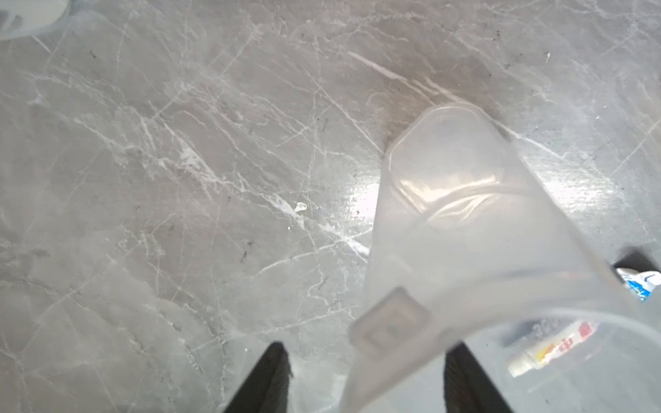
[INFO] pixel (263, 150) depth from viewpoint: 0.21 metres
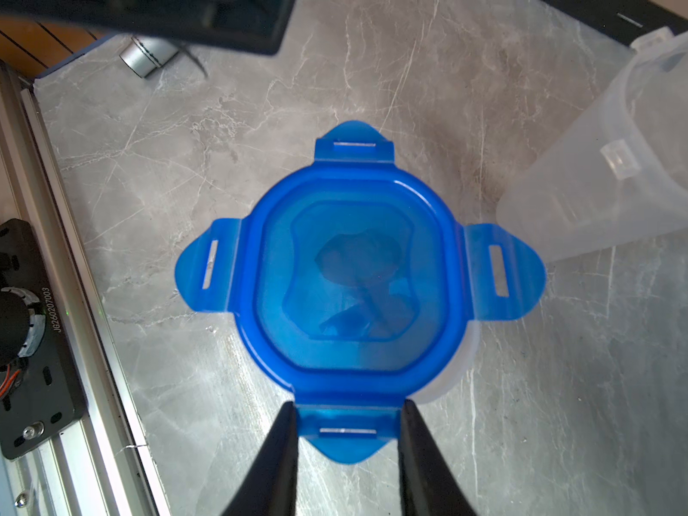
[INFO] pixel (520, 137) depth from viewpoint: 0.26 metres
